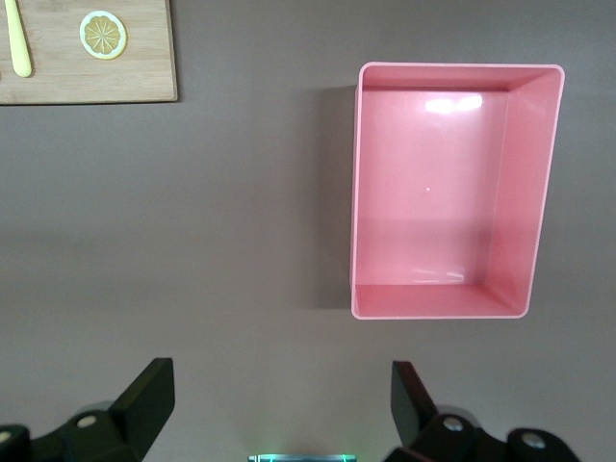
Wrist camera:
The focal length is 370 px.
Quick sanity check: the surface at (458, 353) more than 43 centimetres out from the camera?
Yes.
